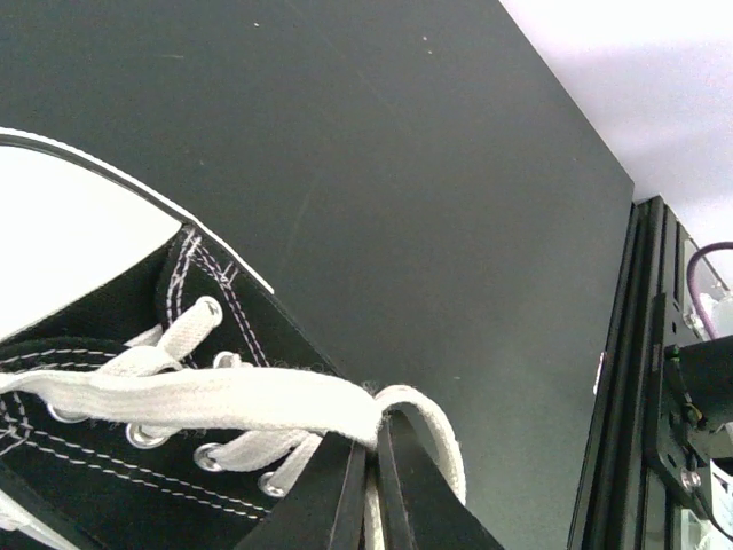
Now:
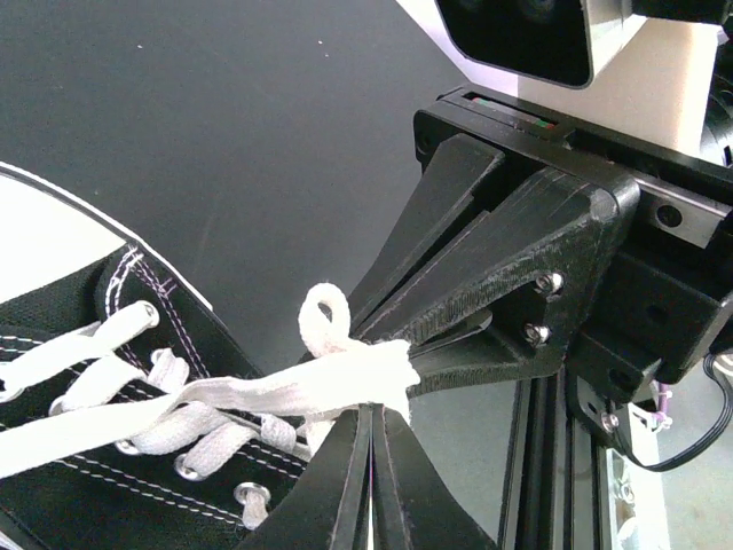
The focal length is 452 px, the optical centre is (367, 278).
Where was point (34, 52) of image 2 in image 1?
[159, 23]
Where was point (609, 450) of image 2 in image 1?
[686, 511]
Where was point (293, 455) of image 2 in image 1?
hidden
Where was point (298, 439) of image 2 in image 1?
hidden
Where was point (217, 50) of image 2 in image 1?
[325, 37]
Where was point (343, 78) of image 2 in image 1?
[442, 78]
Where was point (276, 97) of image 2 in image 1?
[377, 91]
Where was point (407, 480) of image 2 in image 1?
on the gripper
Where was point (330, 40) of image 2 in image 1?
[433, 38]
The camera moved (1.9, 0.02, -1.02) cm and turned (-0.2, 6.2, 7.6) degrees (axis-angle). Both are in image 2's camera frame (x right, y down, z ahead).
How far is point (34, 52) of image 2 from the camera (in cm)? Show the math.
Same point in image 1: (159, 23)
Lens distortion: small
With the camera's turn undone = (159, 23) rotated by (0.2, -6.2, -7.6) degrees = (61, 40)
Disparity in x = 61 - 34 = 27 px
Pixels from centre = 61 - 367 = -306 px
Depth = (focal length · move right - pixels from centre · move ahead) / disparity = (452 · 1.9 - (-306) · (-1.02)) / 27 = (858.8 - 312.12) / 27 = 546.68 / 27 = 20.2 cm
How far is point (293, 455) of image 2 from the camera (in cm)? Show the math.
Same point in image 1: hidden, so can't triangulate
Estimated depth ≈ 13.2 cm
